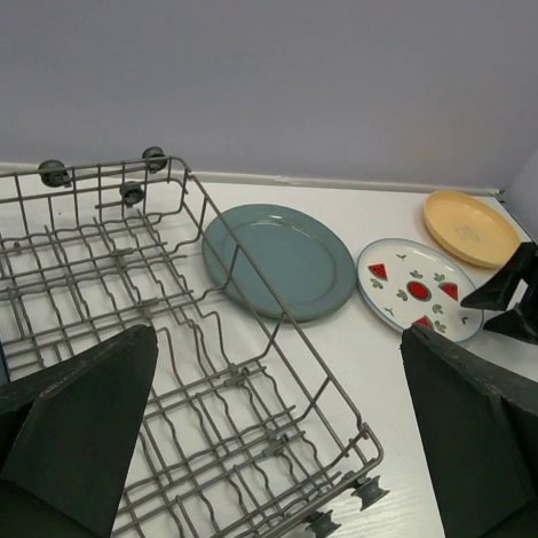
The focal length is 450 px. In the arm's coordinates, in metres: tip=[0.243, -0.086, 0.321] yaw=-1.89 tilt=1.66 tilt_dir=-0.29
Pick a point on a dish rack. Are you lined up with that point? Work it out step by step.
Dish rack: pixel (253, 437)
Spot straight below the gripper: below the picture
Error right in the picture ≈ 0.052 m
Error up in the picture ≈ 0.112 m
Picture right, in the arm's axes = (cos(yaw), sin(yaw)) = (cos(-1.89), sin(-1.89)) = (-0.314, -0.949)
Picture up, in the arm's axes = (-sin(yaw), cos(yaw)) = (0.949, -0.314)
Move = error right × picture right + error up × picture up = 0.052 × (-0.314, -0.949) + 0.112 × (0.949, -0.314) = (0.090, -0.085) m
Goal = tip + move = (0.243, -0.086) + (0.090, -0.085) = (0.333, -0.171) m
Length of the move = √(0.090² + (-0.085)²) = 0.124 m
Lined up (within 0.02 m)? 0.124 ≥ 0.02, so no
